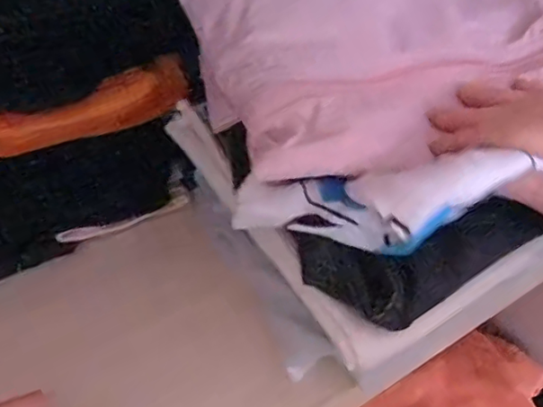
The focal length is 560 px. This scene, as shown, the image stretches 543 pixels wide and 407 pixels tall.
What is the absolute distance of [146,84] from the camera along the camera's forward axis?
1.377ft

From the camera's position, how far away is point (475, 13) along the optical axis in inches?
14.63

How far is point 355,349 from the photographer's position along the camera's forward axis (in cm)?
27.6

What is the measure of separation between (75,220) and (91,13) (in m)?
0.15

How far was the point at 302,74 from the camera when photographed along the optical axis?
0.31 m

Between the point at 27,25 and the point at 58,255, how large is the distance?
0.16 m

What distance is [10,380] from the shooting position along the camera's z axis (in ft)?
1.28

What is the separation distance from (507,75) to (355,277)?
0.574ft

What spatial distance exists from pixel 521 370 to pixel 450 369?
7.7 centimetres

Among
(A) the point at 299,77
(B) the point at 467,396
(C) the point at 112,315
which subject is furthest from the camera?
(B) the point at 467,396

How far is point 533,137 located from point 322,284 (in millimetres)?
132

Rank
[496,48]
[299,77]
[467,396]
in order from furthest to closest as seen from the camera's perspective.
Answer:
[467,396] > [496,48] > [299,77]

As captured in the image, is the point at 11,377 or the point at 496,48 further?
the point at 11,377

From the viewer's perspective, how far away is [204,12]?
0.36m

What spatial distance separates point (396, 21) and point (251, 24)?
0.315ft

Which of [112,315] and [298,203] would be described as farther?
[112,315]

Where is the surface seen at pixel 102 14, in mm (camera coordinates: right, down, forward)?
(-111, -129, 398)

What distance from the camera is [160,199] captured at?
0.47 metres

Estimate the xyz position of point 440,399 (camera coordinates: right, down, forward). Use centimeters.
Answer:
(15.7, 18.3, 51.0)

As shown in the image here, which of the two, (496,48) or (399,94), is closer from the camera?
(399,94)

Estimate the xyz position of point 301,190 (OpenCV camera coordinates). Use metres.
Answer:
(0.016, -0.006, 0.283)

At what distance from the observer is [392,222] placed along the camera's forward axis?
0.24m

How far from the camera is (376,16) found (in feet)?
1.16
